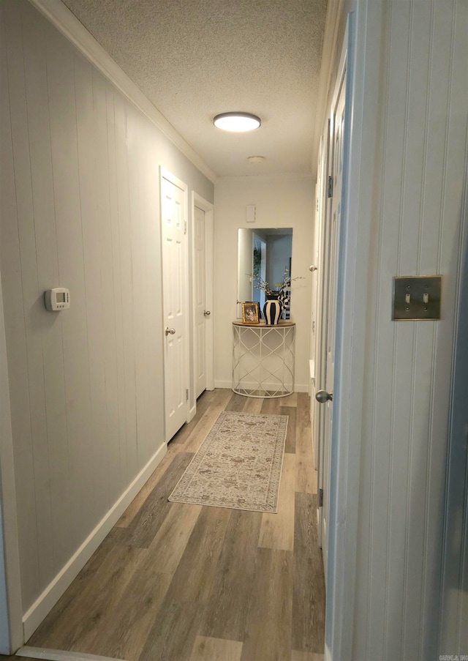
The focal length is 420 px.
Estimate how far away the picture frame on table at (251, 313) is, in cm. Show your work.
Edge pixels: (250, 301), (250, 323)
Actual size ≈ 23.9 cm
Apparent size = 323 - 301 = 22 px
Distance = focal length * actual size / apparent size = 420 * 23.9 / 22 = 456.3 cm
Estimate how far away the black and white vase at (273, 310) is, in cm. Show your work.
Edge pixels: (272, 295), (272, 326)
Actual size ≈ 32.4 cm
Apparent size = 326 - 295 = 31 px
Distance = focal length * actual size / apparent size = 420 * 32.4 / 31 = 439.0 cm
